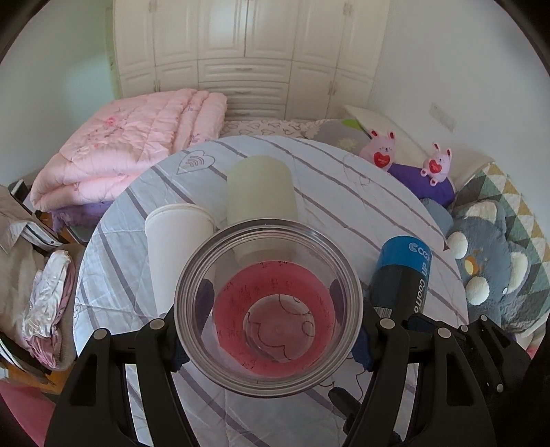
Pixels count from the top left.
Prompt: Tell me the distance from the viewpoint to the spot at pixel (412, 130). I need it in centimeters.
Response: 115.2 cm or so.

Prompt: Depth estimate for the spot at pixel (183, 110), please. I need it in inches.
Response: Around 36.8 in.

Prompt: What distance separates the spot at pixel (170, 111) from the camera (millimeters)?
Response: 872 mm or so.

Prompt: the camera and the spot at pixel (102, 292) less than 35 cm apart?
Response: Yes.

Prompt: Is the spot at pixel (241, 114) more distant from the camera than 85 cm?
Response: Yes.

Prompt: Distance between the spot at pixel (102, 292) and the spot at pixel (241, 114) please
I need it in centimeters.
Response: About 188.5 cm apart.

